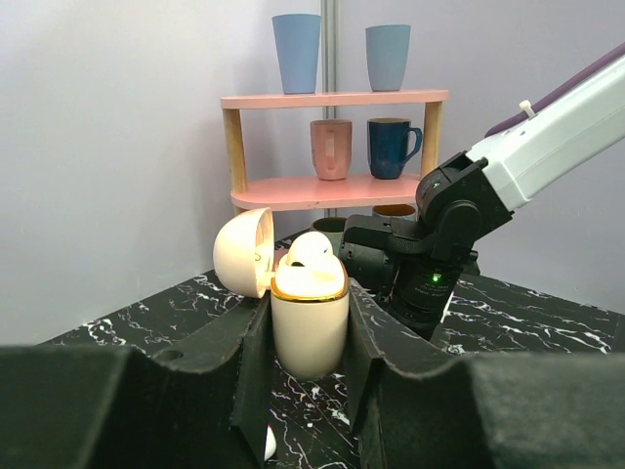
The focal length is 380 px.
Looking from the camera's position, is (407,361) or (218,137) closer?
(407,361)

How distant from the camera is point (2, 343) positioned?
58.2cm

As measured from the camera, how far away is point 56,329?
63.4cm

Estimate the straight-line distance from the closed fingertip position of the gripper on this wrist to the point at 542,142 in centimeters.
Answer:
25.9

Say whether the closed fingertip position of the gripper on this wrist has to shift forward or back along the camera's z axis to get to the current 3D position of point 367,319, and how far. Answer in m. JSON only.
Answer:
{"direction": "back", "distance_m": 0.051}

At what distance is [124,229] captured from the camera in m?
0.680

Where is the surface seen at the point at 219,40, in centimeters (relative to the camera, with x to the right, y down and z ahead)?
(-18.2, -38.0, 72.7)

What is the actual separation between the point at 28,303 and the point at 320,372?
670 mm

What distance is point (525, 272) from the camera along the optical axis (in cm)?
79.0

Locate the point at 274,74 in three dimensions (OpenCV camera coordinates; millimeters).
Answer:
(-87, -366, 850)

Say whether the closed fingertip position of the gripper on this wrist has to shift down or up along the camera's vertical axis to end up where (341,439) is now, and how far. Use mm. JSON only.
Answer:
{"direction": "down", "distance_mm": 213}

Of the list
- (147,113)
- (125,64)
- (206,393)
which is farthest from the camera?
(147,113)

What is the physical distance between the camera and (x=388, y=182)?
0.747 metres

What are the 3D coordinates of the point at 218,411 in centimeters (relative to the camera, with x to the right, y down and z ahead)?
(-1.3, 2.4, 5.2)

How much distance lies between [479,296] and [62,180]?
74.4 cm

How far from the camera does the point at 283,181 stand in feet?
2.562

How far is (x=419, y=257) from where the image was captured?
35.6cm

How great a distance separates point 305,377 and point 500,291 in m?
0.720

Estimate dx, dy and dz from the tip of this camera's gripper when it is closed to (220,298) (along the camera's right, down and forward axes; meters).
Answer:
(-0.178, 0.097, 0.583)

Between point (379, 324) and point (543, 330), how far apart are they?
64.1 centimetres

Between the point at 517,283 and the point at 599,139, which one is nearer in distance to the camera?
the point at 599,139

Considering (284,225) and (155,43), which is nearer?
(155,43)

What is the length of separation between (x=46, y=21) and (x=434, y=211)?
58.4 cm

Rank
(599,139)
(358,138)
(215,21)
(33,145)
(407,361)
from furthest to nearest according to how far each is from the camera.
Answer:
(358,138)
(215,21)
(33,145)
(599,139)
(407,361)

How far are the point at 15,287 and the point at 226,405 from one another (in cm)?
69.1

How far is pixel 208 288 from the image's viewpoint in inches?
30.29

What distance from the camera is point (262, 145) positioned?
2.852ft
